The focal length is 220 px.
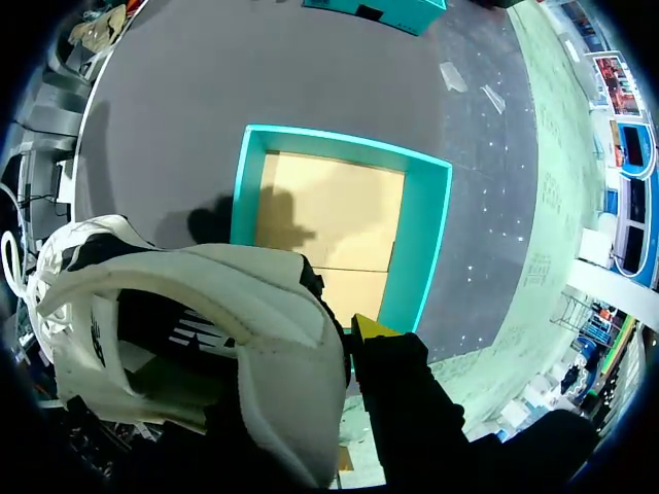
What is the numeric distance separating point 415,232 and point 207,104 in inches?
18.65

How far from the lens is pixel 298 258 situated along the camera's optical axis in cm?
13.8

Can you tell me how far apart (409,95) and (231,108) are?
0.375 meters

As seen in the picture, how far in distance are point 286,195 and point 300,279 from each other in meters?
0.290

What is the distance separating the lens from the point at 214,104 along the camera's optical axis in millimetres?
325

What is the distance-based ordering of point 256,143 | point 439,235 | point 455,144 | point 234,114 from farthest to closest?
1. point 455,144
2. point 234,114
3. point 439,235
4. point 256,143

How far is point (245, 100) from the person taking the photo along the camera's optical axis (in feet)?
1.104

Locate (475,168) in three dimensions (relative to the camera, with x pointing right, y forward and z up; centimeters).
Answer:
(36.3, 45.9, 17.8)

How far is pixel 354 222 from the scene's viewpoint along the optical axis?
0.419 meters

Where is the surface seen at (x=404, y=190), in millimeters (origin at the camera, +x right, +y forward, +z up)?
(140, 417, 93)

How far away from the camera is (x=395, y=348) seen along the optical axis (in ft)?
0.235

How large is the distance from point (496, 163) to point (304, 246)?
1.876ft

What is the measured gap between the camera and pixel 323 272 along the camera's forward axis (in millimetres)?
428

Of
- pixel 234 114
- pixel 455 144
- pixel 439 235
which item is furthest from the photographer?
pixel 455 144

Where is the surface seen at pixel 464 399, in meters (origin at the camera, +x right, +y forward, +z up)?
(1.870, 2.046, -2.335)

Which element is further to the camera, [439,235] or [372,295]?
[372,295]

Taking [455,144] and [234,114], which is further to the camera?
[455,144]

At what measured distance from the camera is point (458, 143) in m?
0.433

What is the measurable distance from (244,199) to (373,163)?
0.236m

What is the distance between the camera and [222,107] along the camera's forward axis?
330mm

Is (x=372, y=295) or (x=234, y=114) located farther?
(x=372, y=295)

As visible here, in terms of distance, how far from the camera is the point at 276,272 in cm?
11.9

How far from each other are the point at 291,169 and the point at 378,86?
257 mm
